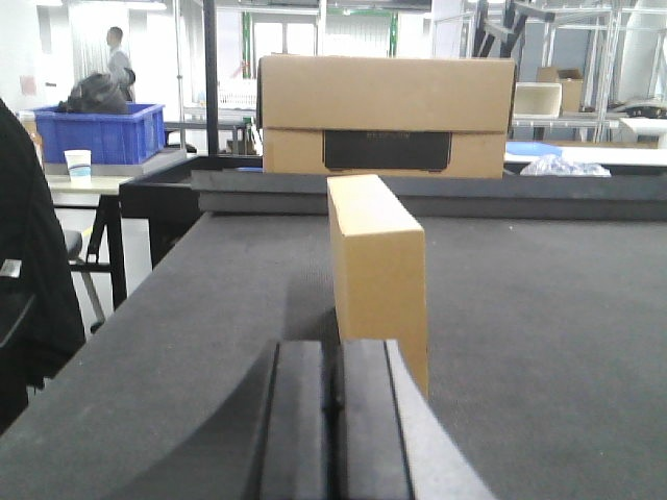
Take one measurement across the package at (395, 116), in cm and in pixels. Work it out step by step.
True size ≈ 48.2 cm
Endpoints: (260, 114), (509, 118)
Apparent size = √((509 - 260)² + (118 - 114)²) = 249 px
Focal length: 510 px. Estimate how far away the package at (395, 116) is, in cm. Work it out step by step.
Distance from the camera = focal length · true size / apparent size = 510 · 48.2 / 249 = 98.7 cm
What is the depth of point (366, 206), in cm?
39.9
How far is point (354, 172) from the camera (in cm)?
99.7
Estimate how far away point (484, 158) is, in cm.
103.0
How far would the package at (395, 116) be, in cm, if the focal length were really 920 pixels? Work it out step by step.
Distance from the camera = focal length · true size / apparent size = 920 · 48.2 / 249 = 178.1 cm
